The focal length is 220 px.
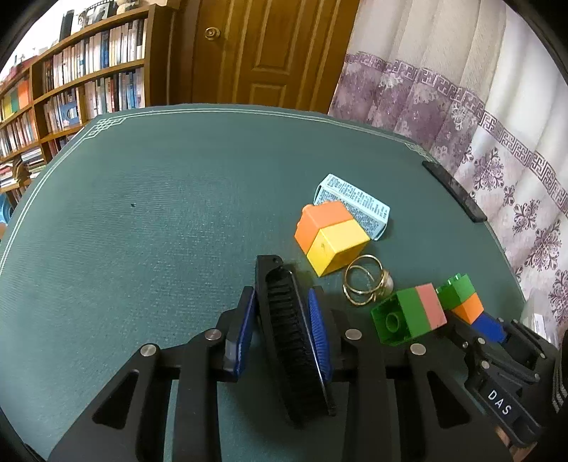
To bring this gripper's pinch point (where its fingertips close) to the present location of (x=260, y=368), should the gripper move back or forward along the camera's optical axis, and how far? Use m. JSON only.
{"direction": "back", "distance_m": 0.028}

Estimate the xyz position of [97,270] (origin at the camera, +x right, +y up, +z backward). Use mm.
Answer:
(-131, -24, -113)

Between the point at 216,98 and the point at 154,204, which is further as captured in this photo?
the point at 216,98

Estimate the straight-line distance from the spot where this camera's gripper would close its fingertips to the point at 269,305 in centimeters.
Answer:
1.9

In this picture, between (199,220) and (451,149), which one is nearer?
(199,220)

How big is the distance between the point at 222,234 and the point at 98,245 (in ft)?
0.34

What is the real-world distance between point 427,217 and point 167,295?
285mm

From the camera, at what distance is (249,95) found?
0.94 meters

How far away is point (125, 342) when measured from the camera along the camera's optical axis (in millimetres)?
92

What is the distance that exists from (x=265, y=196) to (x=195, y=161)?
90 mm

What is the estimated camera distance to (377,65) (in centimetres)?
50.8

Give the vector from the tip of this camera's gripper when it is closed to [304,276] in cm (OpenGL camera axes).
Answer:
(1.6, 0.9, -1.5)

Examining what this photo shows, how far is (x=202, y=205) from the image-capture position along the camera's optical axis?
17.1 centimetres

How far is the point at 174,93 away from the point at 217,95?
0.753ft

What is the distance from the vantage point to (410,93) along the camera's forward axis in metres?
0.42

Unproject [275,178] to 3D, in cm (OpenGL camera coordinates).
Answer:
(-0.5, 5.9, -21.3)

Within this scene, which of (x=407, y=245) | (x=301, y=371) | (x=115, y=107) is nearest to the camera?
(x=301, y=371)

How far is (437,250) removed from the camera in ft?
0.64

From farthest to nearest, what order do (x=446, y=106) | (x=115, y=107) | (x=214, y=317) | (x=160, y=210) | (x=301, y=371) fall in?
(x=115, y=107), (x=446, y=106), (x=160, y=210), (x=214, y=317), (x=301, y=371)

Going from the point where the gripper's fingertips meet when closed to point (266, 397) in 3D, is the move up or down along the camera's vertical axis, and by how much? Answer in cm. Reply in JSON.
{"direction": "down", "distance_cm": 5.0}

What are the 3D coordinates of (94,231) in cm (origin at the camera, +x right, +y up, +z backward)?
(-15.3, 0.5, -13.1)

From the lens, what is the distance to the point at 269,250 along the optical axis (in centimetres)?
15.5

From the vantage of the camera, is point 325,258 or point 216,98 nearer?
point 325,258

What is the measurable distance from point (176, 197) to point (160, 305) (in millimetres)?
97

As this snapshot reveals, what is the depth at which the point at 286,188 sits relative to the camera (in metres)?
0.20

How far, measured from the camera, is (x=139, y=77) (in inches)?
23.82

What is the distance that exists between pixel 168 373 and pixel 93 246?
12.8cm
